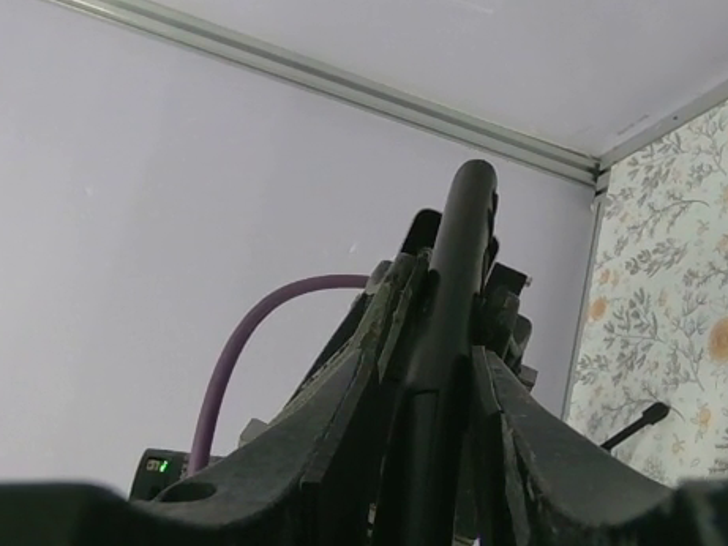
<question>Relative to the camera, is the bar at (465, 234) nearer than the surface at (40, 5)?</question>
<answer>Yes</answer>
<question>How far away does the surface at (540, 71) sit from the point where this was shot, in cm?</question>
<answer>73.7</answer>
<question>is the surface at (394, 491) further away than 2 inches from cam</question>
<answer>Yes</answer>
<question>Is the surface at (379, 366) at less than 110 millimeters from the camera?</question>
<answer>No</answer>
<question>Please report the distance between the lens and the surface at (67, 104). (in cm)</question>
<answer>80.6</answer>
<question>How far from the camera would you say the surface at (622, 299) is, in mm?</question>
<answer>717</answer>
